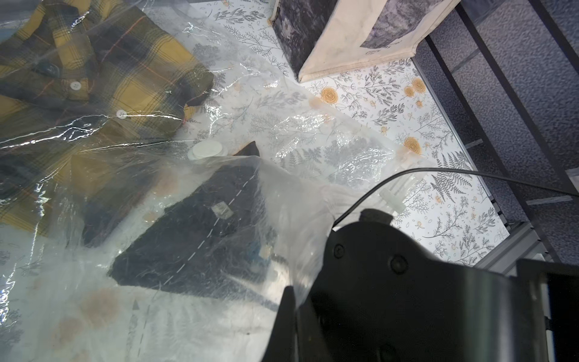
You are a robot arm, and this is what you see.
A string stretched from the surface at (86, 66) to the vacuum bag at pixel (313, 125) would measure 0.359 meters.
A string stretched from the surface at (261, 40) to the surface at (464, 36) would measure 0.489 meters.
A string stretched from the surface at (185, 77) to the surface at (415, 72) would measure 0.539 meters.
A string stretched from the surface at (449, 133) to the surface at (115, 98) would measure 0.668 meters.
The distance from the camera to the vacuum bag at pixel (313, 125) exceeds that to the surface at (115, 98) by 0.128 meters.
